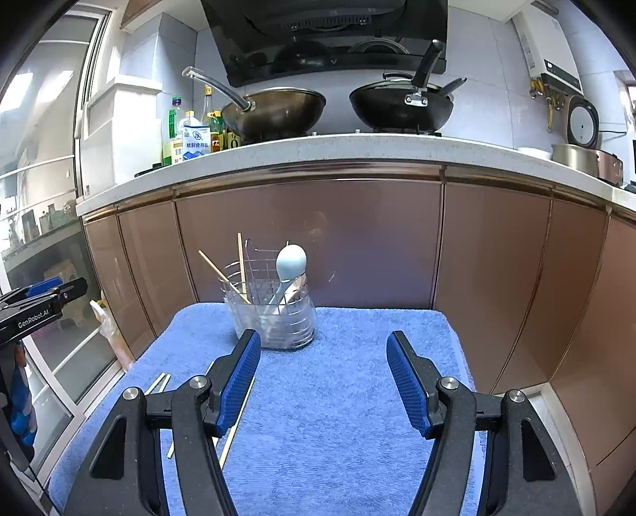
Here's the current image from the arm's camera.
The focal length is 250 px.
Prompt: Depth to the blue spoon at (289, 260), please. (in centimeters) A rough figure will do. Number only.
Response: 32

Prompt: Depth estimate for point (250, 439), please. (in centimeters) A rough figure will do. Number only.
Response: 24

Prompt: Which is the far one, point (216, 389) or point (305, 332)?
Response: point (305, 332)

Prompt: Length of the straight line joining point (474, 295) and the blue spoon at (289, 260) in centimeters? A rough figure will do. Number only.
Response: 40

Prompt: Does point (150, 337) fall at a range of less than 100 centimeters from the camera?
Response: Yep.

